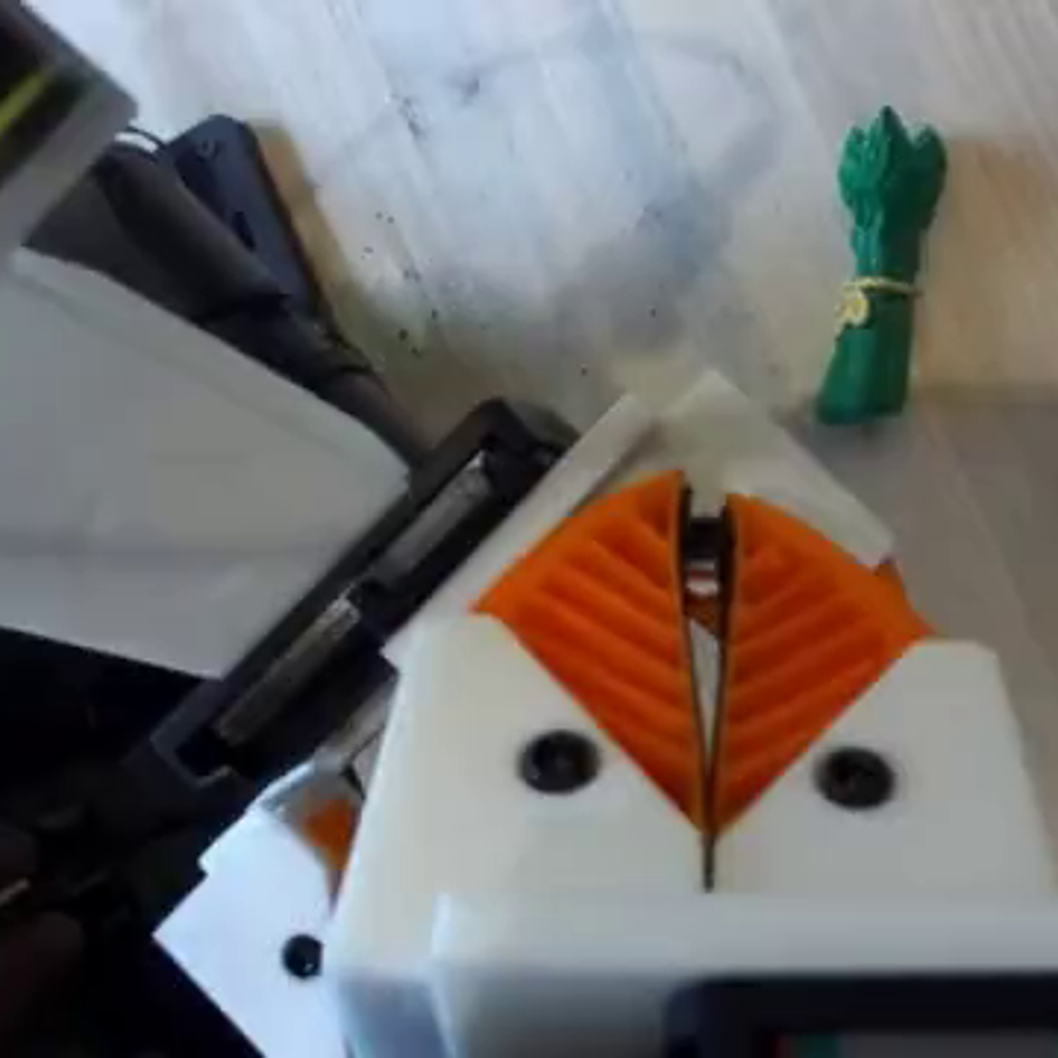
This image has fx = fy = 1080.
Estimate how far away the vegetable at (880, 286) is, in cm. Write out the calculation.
Real span ≈ 10.0 cm
Edges: (867, 422), (897, 115)
Span in pixels = √((897 − 867)² + (422 − 115)²) = 308 px
Distance = focal length × real span ÷ span in pixels = 1080 × 10.0 ÷ 308 = 35.1 cm
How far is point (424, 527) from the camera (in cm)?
21.0
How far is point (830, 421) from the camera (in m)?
0.371
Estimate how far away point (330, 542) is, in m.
0.209
